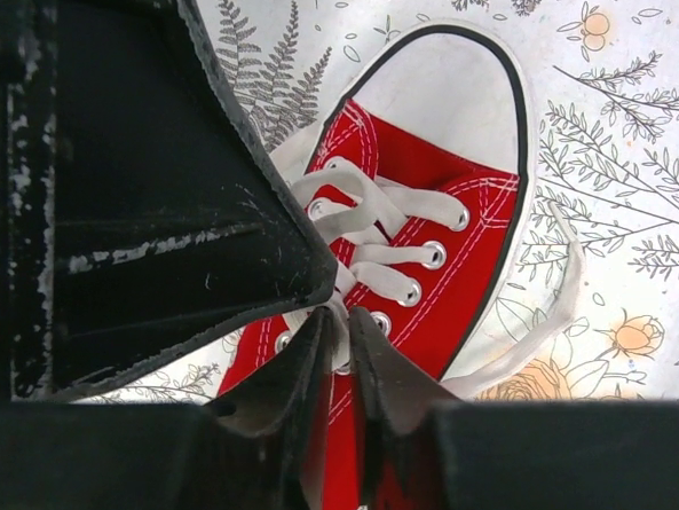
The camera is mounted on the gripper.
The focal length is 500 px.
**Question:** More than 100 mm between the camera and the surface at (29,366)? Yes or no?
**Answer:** no

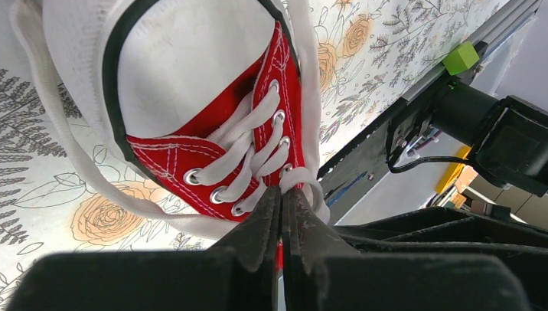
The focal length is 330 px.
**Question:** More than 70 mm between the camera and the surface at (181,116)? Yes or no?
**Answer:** yes

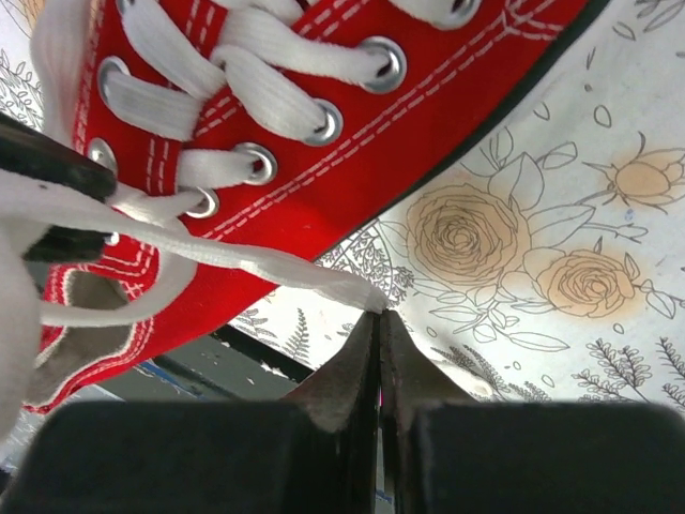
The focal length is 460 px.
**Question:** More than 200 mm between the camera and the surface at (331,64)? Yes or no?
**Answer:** no

